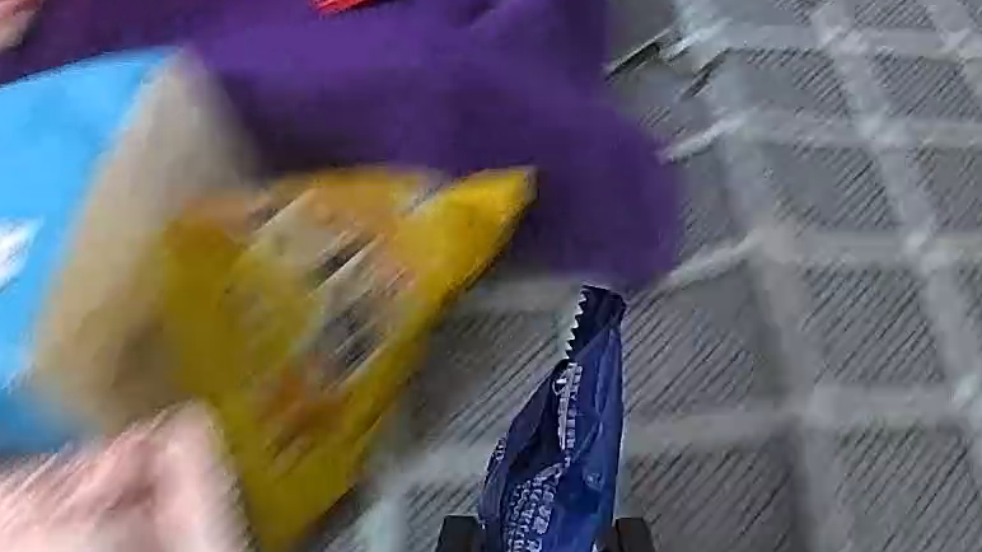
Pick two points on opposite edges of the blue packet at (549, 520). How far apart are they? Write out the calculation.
Actual span ≈ 1.8 cm
Edge pixels: (479, 515), (609, 525)
Span in the image = √((609 − 479)² + (525 − 515)²) = 130 px
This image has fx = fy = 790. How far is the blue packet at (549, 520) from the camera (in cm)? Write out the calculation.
Depth = focal length × actual span / span in the image = 790 × 1.8 / 130 = 10.9 cm
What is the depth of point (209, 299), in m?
0.114
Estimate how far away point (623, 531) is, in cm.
10.7
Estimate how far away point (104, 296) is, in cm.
12.7
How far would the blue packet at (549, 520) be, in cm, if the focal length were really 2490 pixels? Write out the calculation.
Depth = focal length × actual span / span in the image = 2490 × 1.8 / 130 = 34.5 cm
